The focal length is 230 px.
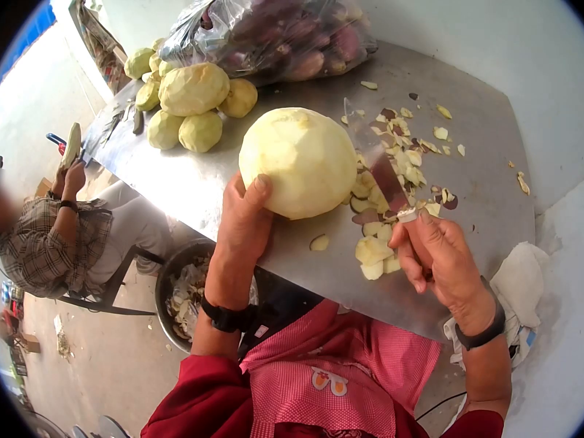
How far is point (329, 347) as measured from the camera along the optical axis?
0.39 m

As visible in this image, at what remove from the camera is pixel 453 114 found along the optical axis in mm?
375

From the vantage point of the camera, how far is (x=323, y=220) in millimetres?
308

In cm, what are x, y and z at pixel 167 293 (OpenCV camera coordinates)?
(-65.9, 38.5, 100.3)

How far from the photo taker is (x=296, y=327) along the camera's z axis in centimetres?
37.9

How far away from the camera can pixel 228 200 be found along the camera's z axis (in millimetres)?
257

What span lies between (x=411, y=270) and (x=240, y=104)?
0.41 metres

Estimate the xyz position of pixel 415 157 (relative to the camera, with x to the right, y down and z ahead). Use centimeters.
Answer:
(20.4, -10.4, 32.5)

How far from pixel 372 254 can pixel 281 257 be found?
4.64 inches

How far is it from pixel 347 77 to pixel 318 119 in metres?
0.38

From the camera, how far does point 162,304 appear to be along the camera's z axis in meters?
0.95

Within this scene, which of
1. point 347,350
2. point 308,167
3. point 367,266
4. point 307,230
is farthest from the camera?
point 347,350

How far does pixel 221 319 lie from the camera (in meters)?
0.27

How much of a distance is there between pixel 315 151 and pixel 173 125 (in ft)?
1.11

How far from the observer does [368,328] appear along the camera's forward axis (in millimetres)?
441

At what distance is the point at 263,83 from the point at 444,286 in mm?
508

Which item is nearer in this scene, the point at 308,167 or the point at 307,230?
the point at 308,167

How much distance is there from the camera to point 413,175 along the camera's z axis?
0.994 ft

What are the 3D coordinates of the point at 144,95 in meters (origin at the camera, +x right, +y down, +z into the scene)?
(-0.449, -0.369, 0.492)

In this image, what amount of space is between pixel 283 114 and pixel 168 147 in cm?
32.0

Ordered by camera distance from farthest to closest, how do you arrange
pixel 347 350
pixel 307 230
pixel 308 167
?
pixel 347 350, pixel 307 230, pixel 308 167
